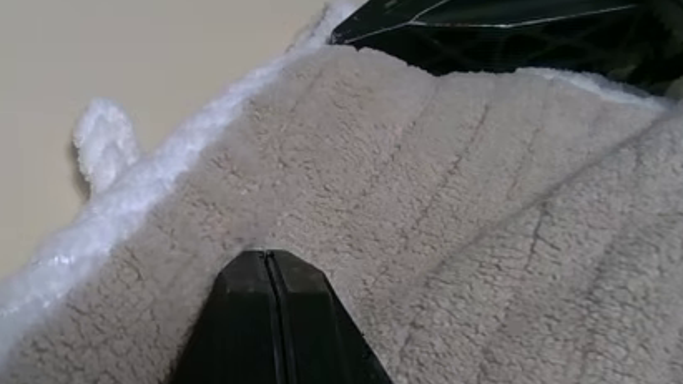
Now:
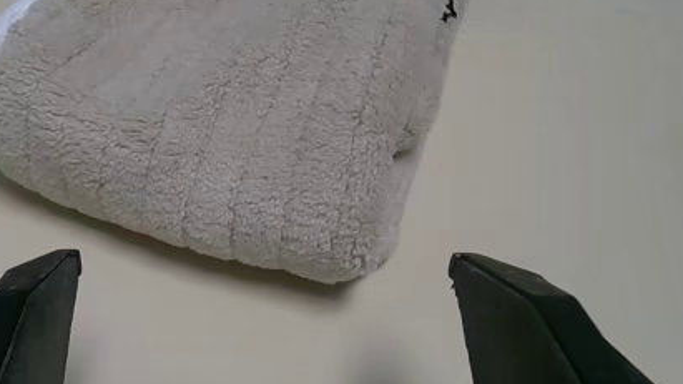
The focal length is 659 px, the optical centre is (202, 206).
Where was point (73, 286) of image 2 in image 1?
on the gripper
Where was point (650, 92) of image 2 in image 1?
out of view
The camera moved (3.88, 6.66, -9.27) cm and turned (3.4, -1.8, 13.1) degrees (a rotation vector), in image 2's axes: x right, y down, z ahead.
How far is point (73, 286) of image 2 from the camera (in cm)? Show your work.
Match in image 1: it moves with the camera, so can't triangulate
Estimated depth ≈ 12.0 cm
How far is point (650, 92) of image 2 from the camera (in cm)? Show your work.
Match in image 1: out of view, so can't triangulate
Estimated depth ≈ 23.7 cm
